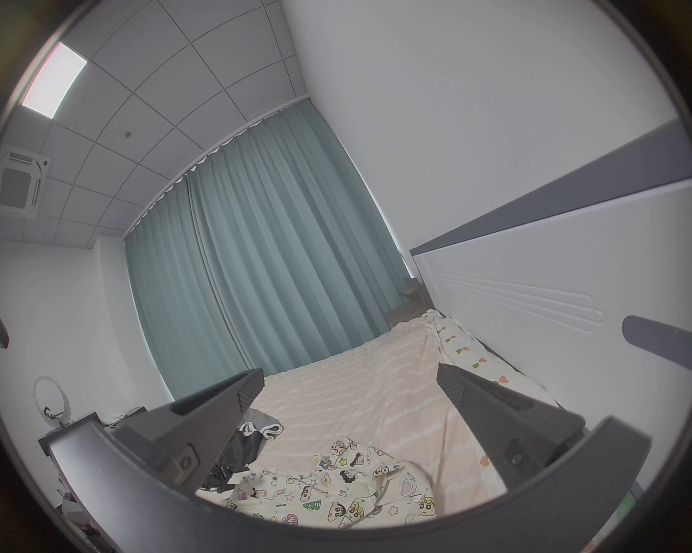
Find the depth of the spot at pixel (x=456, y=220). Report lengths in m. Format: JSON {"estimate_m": 0.471}
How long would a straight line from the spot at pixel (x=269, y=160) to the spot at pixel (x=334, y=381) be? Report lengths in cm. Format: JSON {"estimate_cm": 201.3}
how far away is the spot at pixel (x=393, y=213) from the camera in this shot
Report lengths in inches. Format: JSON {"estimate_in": 49.4}
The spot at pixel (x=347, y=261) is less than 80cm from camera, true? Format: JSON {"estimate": false}
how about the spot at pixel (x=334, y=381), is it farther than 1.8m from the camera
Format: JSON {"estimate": false}
